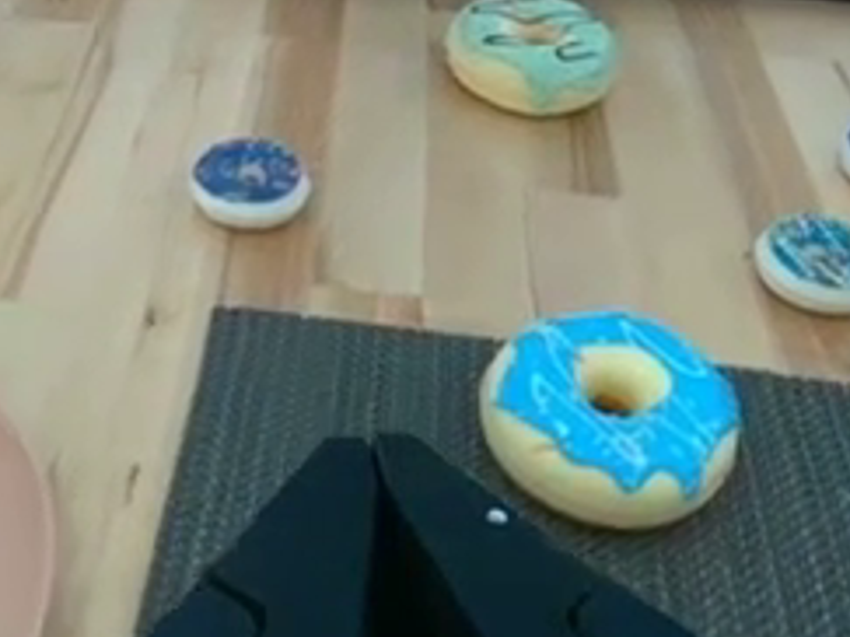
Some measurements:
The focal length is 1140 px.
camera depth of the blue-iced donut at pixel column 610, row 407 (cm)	38
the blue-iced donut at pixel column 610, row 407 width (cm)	8
